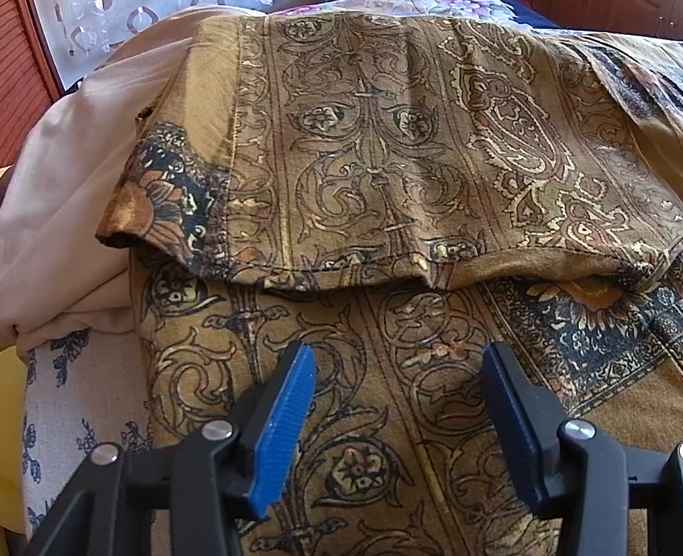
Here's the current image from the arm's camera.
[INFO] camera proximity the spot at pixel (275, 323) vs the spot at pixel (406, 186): the spot at pixel (275, 323)
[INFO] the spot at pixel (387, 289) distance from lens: 14 centimetres
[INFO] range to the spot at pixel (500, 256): 13 centimetres
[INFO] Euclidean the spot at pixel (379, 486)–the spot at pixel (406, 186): 11 centimetres
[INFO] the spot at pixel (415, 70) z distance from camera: 17 centimetres
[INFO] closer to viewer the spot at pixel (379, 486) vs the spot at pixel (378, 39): the spot at pixel (379, 486)
